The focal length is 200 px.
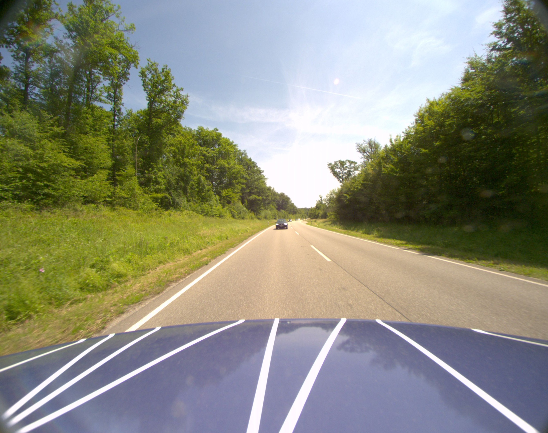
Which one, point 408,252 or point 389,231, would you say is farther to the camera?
point 389,231

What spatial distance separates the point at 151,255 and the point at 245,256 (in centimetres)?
400

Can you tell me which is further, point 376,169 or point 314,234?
point 376,169

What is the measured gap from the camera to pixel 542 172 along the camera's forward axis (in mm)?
9268

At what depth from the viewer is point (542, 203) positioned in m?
9.26

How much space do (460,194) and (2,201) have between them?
25.0 meters

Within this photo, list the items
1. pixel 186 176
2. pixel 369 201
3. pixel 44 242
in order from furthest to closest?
pixel 186 176, pixel 369 201, pixel 44 242

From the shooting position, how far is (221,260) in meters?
8.30

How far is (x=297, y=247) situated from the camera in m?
11.3

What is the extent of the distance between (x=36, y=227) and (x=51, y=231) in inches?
19.1

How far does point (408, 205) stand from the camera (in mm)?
19136

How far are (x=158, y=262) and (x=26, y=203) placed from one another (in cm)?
711

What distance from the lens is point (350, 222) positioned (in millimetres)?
29770

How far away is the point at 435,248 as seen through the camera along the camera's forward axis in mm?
10241

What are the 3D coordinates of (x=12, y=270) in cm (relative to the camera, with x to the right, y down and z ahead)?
(-657, 135, 504)

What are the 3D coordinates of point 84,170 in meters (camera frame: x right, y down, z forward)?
(-16.51, -3.99, 17.57)

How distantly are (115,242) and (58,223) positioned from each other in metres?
1.89

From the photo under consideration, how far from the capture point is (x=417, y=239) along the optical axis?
43.6 feet

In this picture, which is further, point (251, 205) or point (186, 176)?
point (251, 205)

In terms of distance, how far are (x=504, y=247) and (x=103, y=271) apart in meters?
15.4

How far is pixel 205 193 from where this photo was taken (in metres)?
31.9

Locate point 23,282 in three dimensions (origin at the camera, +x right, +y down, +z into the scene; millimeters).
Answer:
(-5853, 1554, 4687)

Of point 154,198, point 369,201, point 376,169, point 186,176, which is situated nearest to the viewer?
point 154,198
